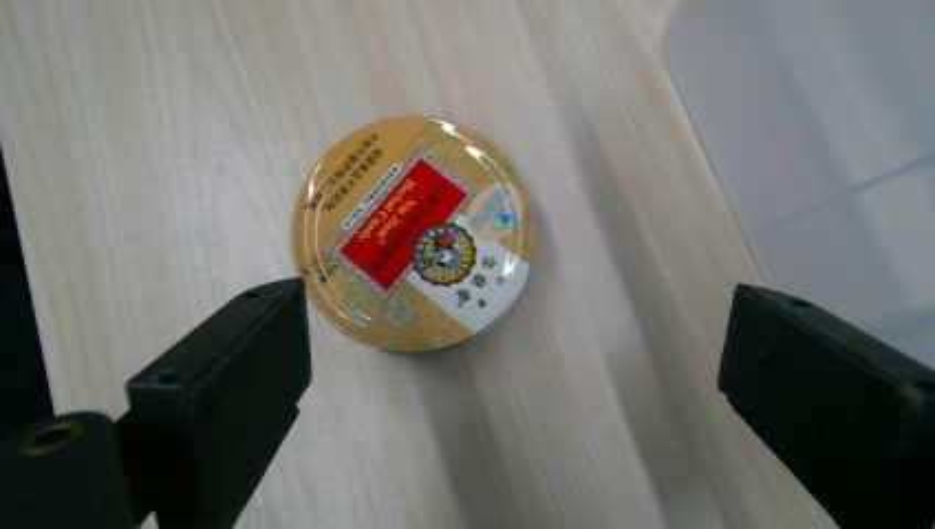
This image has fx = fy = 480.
I need the width of the round tin @ [413, 234].
A. 6.9 centimetres
B. 4.5 centimetres

A.

Guess how far the round tin @ [413, 234] is from the lens.
A. 13.8 centimetres
B. 28.0 centimetres
C. 57.0 centimetres

A.

